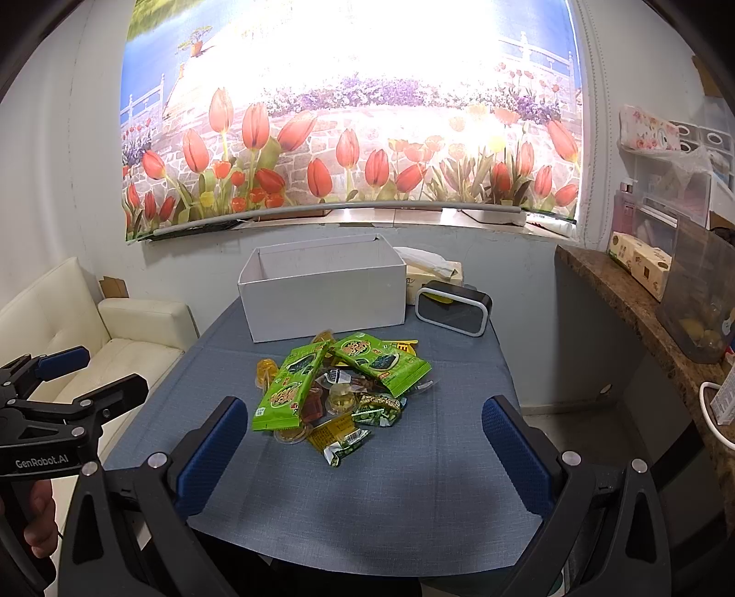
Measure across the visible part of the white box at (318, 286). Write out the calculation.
True span ≈ 28.1 cm
Endpoints: (241, 296), (405, 276)
Span in pixels = √((405 − 241)² + (296 − 276)²) = 165 px
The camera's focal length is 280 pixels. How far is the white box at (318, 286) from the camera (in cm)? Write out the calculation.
Depth = focal length × true span / span in pixels = 280 × 28.1 / 165 = 47.7 cm
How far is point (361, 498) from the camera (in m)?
0.25
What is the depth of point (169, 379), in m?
0.41
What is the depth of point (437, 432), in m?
0.32
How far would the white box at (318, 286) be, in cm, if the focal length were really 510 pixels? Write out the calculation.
Depth = focal length × true span / span in pixels = 510 × 28.1 / 165 = 86.9 cm
